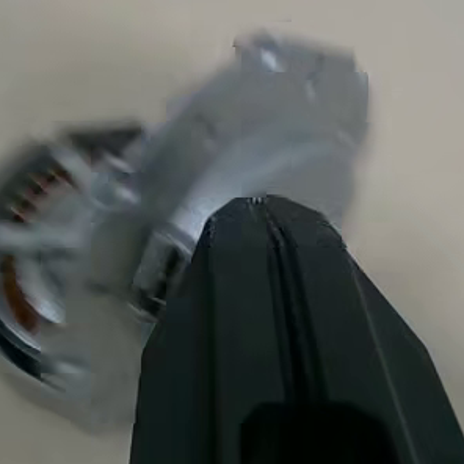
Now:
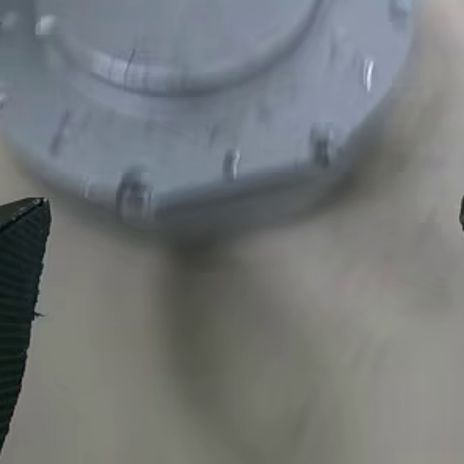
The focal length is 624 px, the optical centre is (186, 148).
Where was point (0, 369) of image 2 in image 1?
on the gripper
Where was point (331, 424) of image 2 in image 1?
out of view
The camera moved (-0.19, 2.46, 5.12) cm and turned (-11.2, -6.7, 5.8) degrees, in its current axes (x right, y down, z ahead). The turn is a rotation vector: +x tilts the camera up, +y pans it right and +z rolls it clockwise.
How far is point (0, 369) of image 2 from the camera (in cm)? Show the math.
Same point in image 1: it moves with the camera, so can't triangulate
Depth by eye ≈ 7.5 cm
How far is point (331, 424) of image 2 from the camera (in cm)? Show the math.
Same point in image 1: out of view, so can't triangulate
Depth by eye ≈ 12.3 cm
